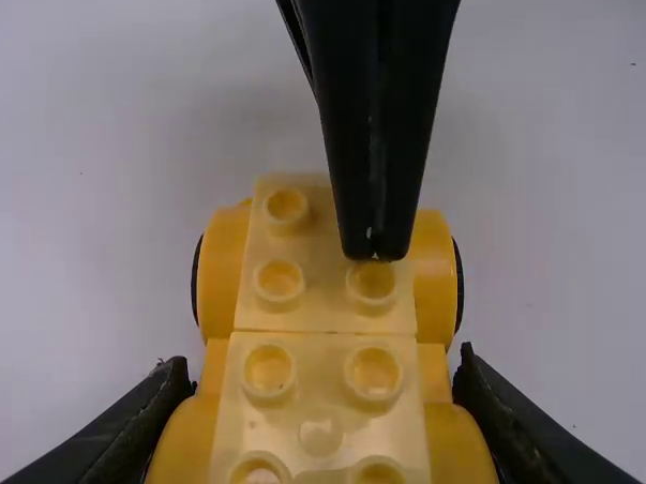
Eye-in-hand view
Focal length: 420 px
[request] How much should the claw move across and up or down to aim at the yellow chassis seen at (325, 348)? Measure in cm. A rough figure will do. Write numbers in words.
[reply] right zero centimetres and up three centimetres
